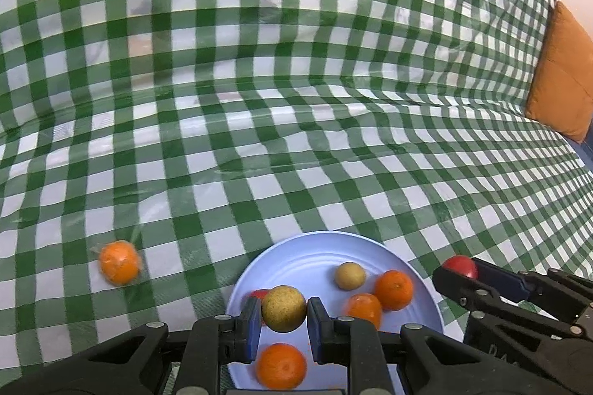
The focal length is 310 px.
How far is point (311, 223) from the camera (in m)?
0.325
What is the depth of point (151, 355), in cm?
7.4
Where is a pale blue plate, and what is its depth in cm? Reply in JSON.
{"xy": [294, 251], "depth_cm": 28.6}
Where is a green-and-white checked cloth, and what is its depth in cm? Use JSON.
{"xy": [294, 117], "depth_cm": 40.9}
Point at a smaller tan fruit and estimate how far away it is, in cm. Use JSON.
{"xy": [350, 275], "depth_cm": 27.7}
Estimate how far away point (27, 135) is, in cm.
31.7
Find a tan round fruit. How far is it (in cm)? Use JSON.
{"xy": [284, 308], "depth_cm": 14.0}
